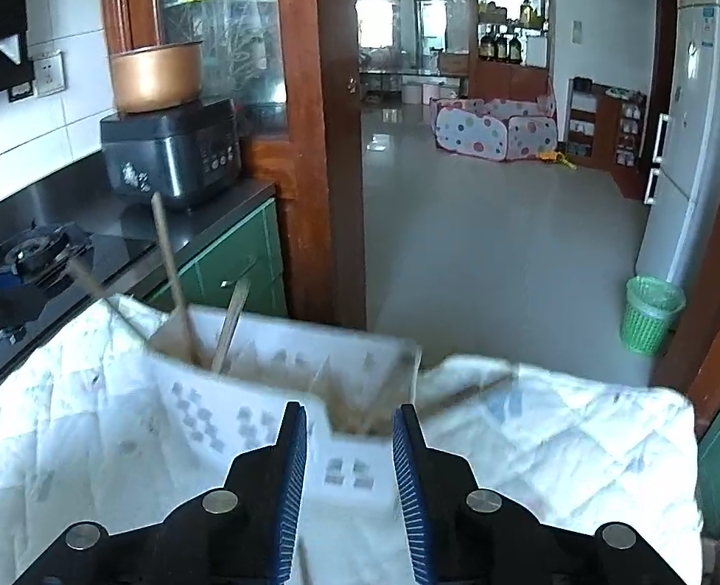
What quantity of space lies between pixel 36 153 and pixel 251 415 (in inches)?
41.87

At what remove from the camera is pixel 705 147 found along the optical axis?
4.174 feet

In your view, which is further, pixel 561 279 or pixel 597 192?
pixel 597 192

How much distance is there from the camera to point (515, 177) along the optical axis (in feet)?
10.97

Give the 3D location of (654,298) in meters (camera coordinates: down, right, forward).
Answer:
(0.018, 1.202, 1.575)

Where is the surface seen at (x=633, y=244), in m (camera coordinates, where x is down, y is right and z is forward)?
(-0.300, 1.680, 2.419)

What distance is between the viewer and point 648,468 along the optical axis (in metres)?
0.33

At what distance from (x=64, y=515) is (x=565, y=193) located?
135.60 inches

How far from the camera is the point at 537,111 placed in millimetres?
3725

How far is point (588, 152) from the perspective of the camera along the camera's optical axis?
11.946ft

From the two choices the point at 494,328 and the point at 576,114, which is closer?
the point at 494,328

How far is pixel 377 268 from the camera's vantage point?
2.21 metres

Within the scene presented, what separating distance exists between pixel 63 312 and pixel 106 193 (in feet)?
1.92

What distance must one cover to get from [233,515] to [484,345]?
1726 millimetres

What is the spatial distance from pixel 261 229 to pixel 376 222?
5.375 feet

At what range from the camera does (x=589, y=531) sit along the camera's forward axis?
0.992 ft

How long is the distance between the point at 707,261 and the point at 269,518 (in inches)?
56.47

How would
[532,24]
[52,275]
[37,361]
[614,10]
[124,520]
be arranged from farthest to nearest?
1. [532,24]
2. [614,10]
3. [52,275]
4. [37,361]
5. [124,520]

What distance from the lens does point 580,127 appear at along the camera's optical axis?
11.821ft

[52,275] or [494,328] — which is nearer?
[52,275]

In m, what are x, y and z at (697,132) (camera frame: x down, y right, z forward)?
(-0.626, 1.309, 1.317)

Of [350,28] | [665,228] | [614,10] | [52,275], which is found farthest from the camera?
[614,10]

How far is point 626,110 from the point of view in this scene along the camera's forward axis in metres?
3.29
